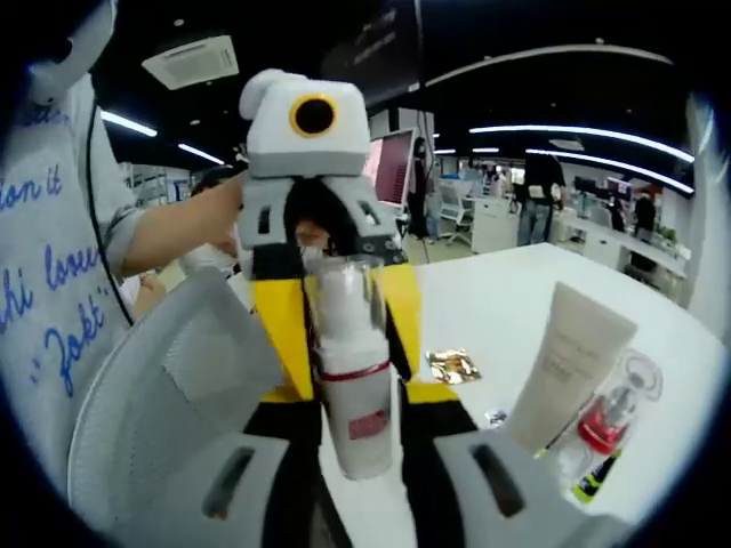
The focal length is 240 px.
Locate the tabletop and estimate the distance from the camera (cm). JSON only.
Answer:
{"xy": [514, 308], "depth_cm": 41.3}

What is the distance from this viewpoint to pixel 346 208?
13.1 centimetres

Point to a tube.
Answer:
(568,365)

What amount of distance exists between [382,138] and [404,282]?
0.704 metres

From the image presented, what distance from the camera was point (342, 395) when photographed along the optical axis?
0.260 ft

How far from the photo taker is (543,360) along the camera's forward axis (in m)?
0.110

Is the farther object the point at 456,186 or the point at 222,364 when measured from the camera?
the point at 456,186

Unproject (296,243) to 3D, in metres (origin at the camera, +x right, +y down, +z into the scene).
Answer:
(-0.030, -0.013, 0.105)

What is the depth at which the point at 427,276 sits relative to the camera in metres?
0.577

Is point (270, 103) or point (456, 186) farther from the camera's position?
point (456, 186)

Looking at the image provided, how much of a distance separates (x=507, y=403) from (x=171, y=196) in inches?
252.71

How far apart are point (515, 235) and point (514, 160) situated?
305.6cm

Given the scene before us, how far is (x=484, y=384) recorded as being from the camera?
0.836 feet

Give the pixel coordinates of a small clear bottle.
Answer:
[607, 428]

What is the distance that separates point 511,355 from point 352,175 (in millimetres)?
331

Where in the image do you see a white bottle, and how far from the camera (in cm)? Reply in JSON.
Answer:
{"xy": [354, 388], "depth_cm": 8.0}

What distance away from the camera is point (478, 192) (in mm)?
3245

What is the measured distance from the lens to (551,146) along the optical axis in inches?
132.40

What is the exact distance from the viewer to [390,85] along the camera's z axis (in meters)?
0.420

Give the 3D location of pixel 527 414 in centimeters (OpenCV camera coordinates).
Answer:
(11.2, 9.8, 11.4)
